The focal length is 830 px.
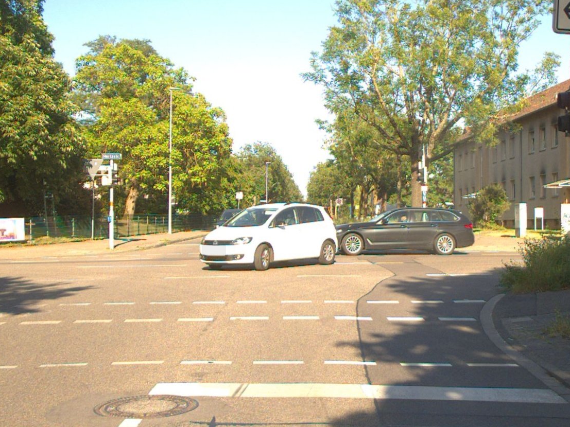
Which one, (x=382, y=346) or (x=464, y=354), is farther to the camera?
(x=382, y=346)

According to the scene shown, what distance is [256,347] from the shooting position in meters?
9.00

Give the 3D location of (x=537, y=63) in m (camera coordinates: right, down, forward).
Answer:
(11.15, -6.34, 36.14)

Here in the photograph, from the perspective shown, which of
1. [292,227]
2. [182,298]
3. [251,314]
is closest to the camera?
[251,314]

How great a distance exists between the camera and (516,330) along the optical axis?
33.3ft

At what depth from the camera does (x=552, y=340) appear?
917 cm

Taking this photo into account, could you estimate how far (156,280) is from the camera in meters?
17.8

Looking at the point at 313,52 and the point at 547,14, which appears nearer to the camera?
the point at 547,14

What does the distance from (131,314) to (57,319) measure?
1.01 meters

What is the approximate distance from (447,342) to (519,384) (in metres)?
2.16

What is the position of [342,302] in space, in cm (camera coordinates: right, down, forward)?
(92, 134, 1311)

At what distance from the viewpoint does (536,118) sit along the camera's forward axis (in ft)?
168

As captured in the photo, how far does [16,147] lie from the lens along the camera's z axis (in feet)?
97.4

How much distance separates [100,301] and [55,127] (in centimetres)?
1979

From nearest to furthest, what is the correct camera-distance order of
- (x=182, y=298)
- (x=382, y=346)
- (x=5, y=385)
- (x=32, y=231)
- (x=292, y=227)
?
1. (x=5, y=385)
2. (x=382, y=346)
3. (x=182, y=298)
4. (x=292, y=227)
5. (x=32, y=231)

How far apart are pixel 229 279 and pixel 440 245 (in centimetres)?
1063

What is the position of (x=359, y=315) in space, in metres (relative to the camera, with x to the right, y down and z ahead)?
(1.03, 1.34, 11.38)

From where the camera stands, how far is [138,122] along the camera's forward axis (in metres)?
51.2

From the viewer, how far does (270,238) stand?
20373 mm

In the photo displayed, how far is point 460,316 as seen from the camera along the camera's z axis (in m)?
11.4

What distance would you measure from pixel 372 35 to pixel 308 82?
4.37m

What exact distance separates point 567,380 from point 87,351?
494cm

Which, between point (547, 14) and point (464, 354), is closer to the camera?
point (464, 354)
